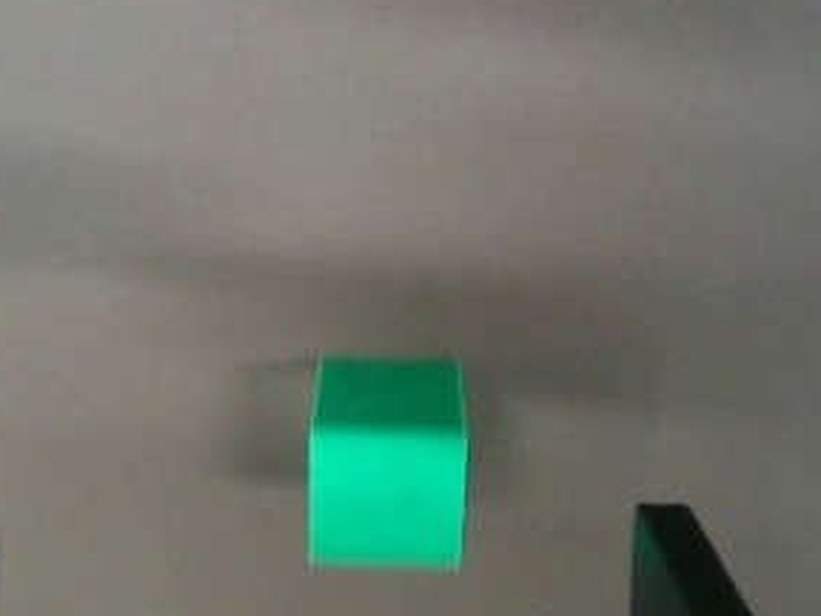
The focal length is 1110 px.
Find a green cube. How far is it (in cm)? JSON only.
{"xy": [386, 443], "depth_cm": 22.2}
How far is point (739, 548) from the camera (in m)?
0.284
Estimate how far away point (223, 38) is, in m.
0.256
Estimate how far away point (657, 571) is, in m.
0.136
